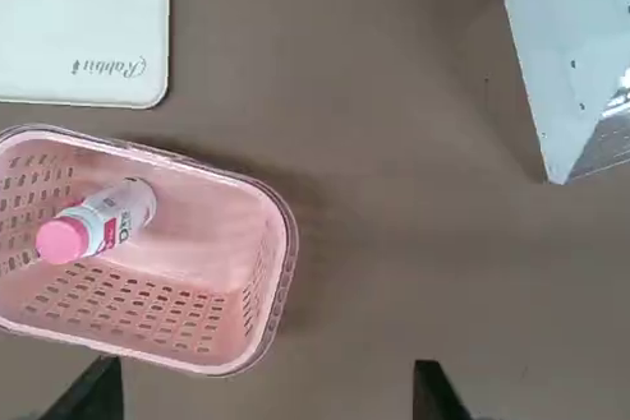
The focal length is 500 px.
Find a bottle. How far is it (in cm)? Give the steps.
Position in the image: (86, 230)
Edge pixels: (84, 200), (108, 247)
Apparent span = sqrt((108 - 84)^2 + (247 - 200)^2) = 53 px
True span: about 4.9 cm
Depth = focal length * true span / apparent span = 500 * 4.9 / 53 = 46.2 cm
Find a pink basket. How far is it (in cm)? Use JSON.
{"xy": [188, 298], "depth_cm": 60.1}
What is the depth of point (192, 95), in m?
0.595
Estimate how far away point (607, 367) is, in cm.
67.3
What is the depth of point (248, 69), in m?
0.592
